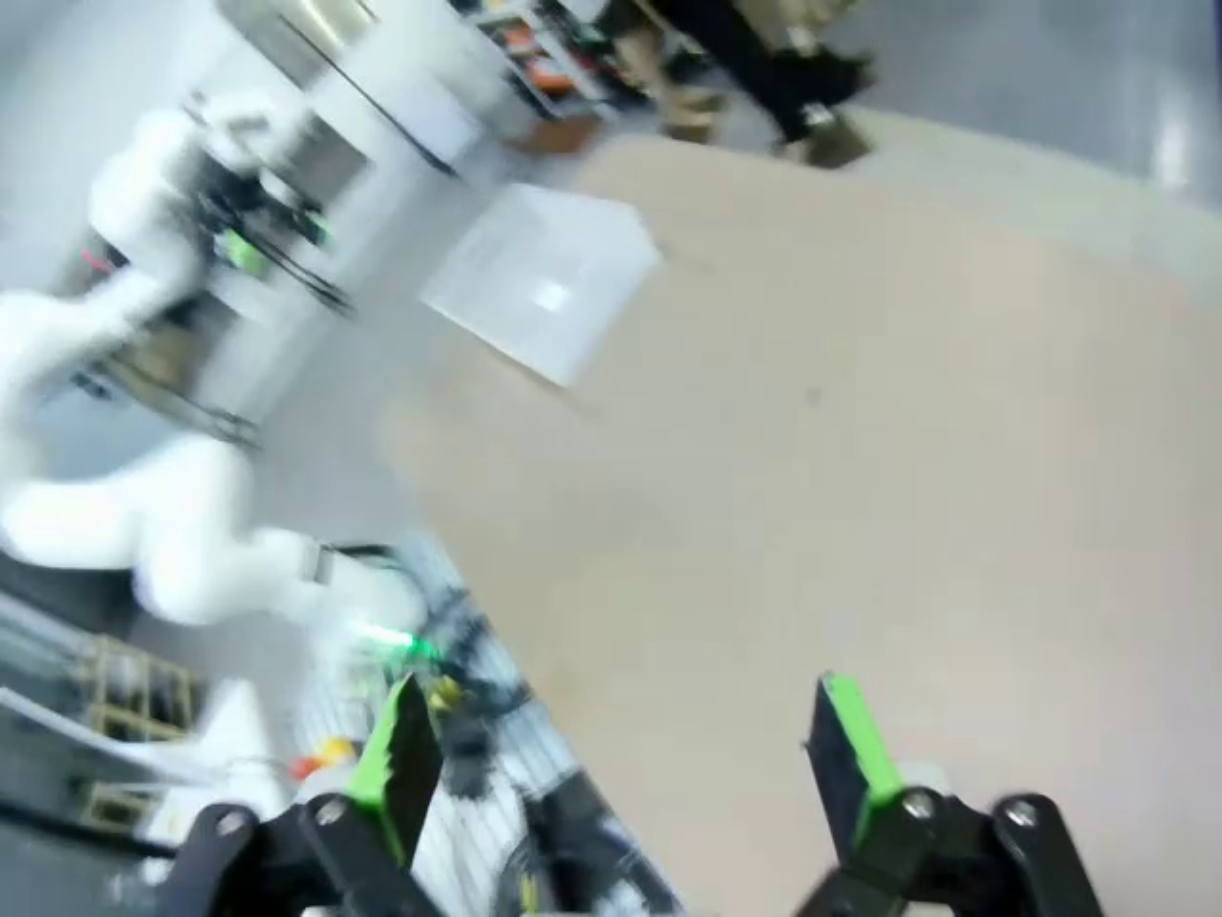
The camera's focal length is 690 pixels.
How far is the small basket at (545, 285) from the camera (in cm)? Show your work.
Physical size ≈ 23.0 cm
Edge pixels: (491, 345), (596, 199)
Size in pixels = √((596 − 491)² + (345 − 199)²) = 180 px
Depth = focal length × physical size / size in pixels = 690 × 23.0 / 180 = 88.2 cm
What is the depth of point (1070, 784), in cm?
32.2
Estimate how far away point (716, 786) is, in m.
0.461
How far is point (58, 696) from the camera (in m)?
2.515
